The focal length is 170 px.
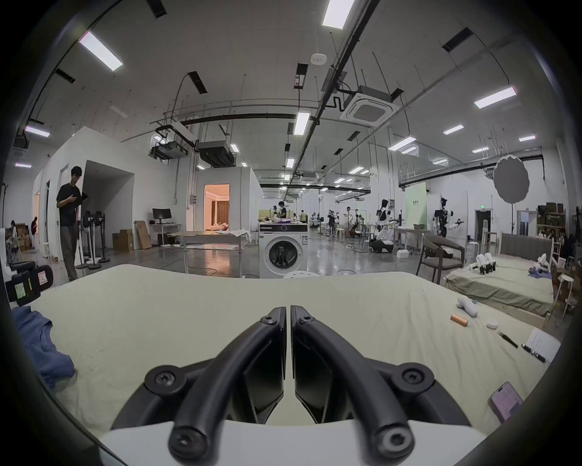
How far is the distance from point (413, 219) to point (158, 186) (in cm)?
878.9

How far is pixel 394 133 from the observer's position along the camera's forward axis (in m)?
6.469

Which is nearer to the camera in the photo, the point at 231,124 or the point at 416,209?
the point at 416,209

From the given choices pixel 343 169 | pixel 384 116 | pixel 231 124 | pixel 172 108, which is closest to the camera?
pixel 384 116

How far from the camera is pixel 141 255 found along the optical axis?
3.387 m

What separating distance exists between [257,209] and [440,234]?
7.097 meters

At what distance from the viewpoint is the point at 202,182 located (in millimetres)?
6427

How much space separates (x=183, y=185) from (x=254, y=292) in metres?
6.745

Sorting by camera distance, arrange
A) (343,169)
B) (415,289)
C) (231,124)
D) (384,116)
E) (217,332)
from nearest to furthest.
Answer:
1. (217,332)
2. (415,289)
3. (384,116)
4. (231,124)
5. (343,169)

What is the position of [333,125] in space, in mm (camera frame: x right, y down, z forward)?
(1910, -4877, 6664)

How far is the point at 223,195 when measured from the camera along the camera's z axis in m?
6.895

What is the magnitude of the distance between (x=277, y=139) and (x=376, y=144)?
4.898 m

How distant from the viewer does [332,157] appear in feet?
28.972

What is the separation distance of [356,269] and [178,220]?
6.272m

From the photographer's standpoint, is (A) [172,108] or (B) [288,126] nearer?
(A) [172,108]

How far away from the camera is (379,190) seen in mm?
6503

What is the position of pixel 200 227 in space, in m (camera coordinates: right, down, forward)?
(-3.785, -0.267, 6.579)

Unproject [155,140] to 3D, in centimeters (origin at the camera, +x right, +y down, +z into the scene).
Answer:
(-497.1, -338.8, 441.0)

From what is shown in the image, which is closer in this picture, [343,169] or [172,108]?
[172,108]

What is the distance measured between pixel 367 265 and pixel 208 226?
6.313 m

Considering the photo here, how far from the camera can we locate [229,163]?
6.339 metres

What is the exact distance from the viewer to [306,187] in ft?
25.827

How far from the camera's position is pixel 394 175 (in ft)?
21.109
